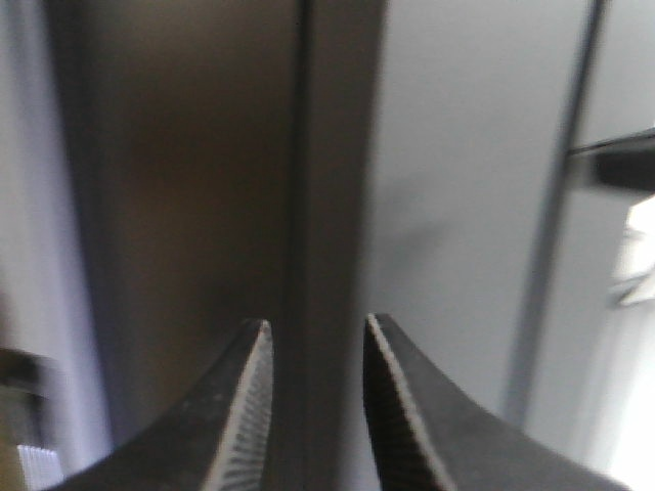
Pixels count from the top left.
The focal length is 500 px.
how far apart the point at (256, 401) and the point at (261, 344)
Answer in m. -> roughly 0.011m
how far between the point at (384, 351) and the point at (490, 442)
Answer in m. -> About 0.033m, straight-line.
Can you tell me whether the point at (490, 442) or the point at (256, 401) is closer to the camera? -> That would be the point at (490, 442).
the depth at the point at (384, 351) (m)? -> About 0.100m from the camera.
